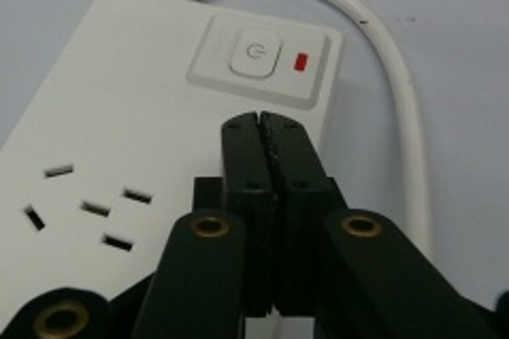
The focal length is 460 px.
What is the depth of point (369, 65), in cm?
17.0
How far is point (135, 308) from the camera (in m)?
0.06
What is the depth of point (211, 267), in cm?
6.2
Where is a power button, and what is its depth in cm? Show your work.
Location: (258, 45)
Edges: (236, 47), (275, 58)
Size in pixels = sqrt((275 - 236)^2 + (58 - 47)^2) = 41 px
Actual size: about 1.3 cm
Distance = focal length * actual size / size in pixels = 460 * 1.3 / 41 = 14.6 cm
